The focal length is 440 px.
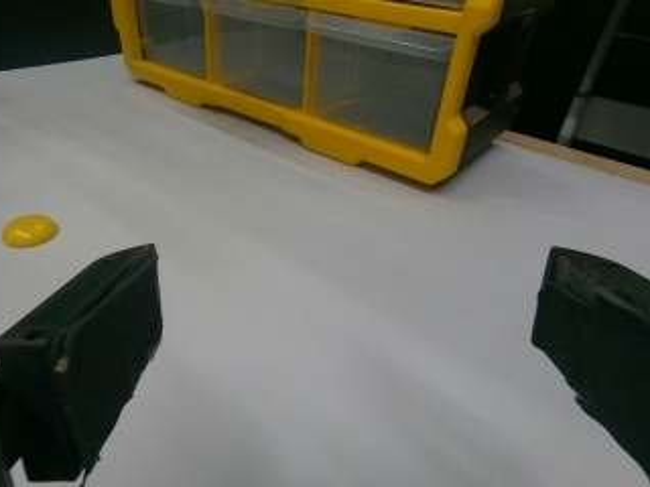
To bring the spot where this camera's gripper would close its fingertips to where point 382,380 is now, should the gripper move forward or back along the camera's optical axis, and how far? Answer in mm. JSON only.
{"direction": "forward", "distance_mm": 75}

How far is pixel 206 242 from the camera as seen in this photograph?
258 millimetres

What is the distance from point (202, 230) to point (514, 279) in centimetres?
18.5

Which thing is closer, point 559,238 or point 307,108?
point 559,238

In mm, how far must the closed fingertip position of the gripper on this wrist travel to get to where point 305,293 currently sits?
118

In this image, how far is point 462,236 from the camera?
0.29 m

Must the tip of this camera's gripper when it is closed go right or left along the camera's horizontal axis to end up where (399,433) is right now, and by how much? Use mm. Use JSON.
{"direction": "right", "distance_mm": 25}

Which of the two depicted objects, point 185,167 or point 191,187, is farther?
point 185,167

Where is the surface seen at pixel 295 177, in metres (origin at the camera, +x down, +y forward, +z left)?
(-0.050, 0.336, 0.023)

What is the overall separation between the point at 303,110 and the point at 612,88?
1.98 meters

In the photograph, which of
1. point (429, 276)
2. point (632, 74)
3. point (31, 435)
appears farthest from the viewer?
point (632, 74)

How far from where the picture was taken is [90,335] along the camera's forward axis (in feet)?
0.22

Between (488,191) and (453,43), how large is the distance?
0.12m

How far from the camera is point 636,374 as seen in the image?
6.5 cm

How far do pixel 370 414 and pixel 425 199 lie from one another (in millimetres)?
187

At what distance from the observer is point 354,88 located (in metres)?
0.34

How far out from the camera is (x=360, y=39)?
12.13 inches

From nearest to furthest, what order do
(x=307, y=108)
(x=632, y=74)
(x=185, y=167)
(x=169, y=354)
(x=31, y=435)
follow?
(x=31, y=435) → (x=169, y=354) → (x=185, y=167) → (x=307, y=108) → (x=632, y=74)

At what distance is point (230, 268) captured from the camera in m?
0.24

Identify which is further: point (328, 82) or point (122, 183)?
point (328, 82)

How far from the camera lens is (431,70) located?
0.30m

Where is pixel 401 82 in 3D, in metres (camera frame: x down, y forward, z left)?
(-0.114, 0.314, -0.053)

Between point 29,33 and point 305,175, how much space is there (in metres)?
0.43

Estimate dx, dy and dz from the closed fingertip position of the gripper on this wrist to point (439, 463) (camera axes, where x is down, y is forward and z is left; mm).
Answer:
(72, 47, -38)

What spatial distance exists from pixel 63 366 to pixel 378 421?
0.14 metres

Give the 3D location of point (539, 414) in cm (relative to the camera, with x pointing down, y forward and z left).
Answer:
(6.9, 18.0, -8.5)

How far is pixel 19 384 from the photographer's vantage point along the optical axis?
61mm
